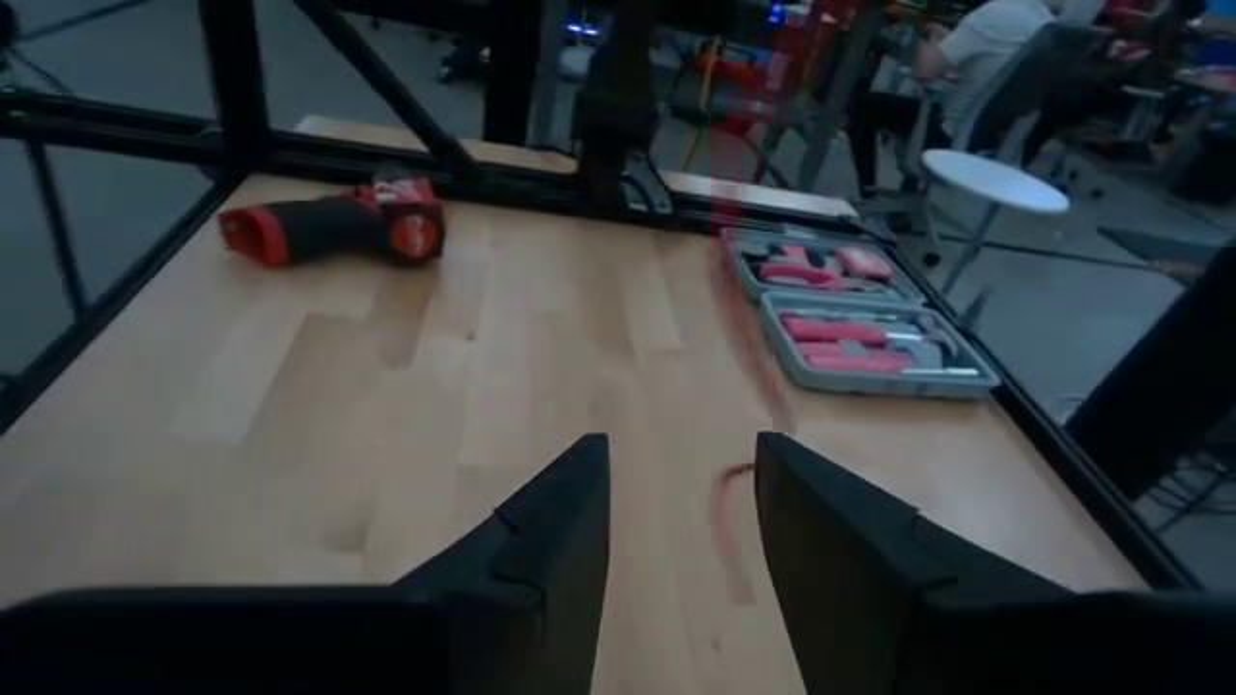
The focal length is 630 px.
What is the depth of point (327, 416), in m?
0.403
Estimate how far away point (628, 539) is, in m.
0.375
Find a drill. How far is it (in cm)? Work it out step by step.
Position in the image: (379, 221)
Edges: (219, 217), (443, 217)
Span in pixels = 443 - 219 = 224 px
Actual span ≈ 17.6 cm
Distance from the camera = focal length × actual span / span in pixels = 630 × 17.6 / 224 = 49.5 cm
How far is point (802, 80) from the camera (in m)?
3.085
